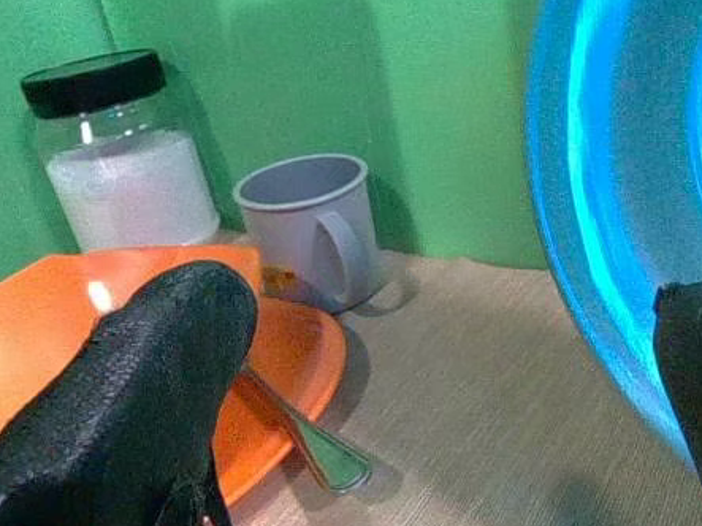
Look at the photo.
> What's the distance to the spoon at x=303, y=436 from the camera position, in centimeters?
Maybe 29.3 centimeters.
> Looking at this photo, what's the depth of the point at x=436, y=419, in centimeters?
Roughly 30.7 centimeters from the viewpoint.
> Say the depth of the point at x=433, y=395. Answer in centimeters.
The depth is 32.3 centimeters.
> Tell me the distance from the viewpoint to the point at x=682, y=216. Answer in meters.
Close to 0.177 meters.
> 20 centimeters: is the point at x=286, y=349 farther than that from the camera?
yes
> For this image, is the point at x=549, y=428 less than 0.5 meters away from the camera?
yes
